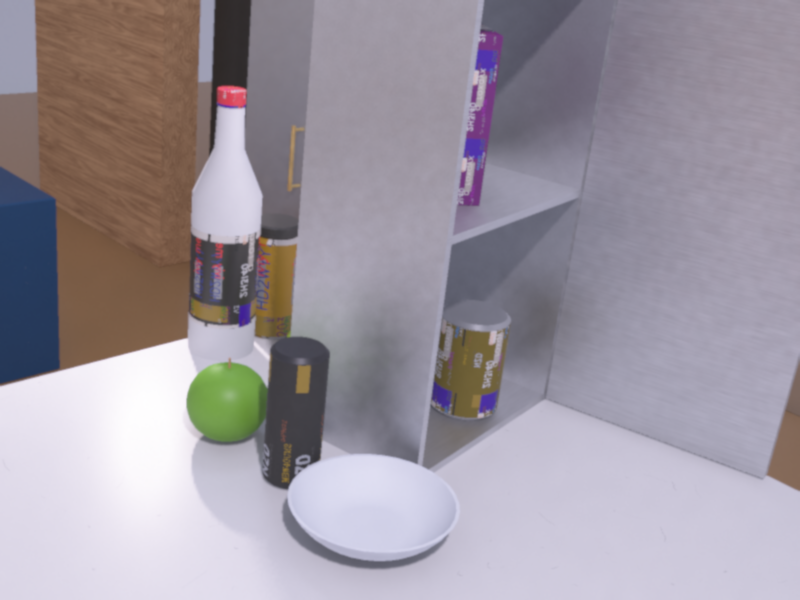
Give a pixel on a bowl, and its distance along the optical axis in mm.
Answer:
(373,506), 917 mm

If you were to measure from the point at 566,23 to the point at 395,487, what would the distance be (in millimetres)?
487

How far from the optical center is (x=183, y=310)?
3077mm

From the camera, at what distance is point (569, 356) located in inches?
44.20

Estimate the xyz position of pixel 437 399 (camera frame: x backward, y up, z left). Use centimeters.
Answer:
(-107.8, -10.5, -4.0)

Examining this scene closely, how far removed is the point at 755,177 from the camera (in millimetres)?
963

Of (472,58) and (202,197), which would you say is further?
(202,197)

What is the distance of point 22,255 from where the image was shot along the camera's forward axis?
246.5cm

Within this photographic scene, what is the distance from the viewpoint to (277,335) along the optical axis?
1219 mm

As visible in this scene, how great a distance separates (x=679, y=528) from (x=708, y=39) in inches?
17.91

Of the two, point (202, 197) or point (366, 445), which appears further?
point (202, 197)

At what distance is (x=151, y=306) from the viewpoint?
3.079 m

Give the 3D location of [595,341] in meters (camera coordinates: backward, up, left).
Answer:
(-1.100, -0.045, -0.211)

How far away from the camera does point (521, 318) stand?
1.141 meters

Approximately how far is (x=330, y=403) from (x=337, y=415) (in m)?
0.014

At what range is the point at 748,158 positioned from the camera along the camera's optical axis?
961mm

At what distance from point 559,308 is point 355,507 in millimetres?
340

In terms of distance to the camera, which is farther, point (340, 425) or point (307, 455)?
point (340, 425)
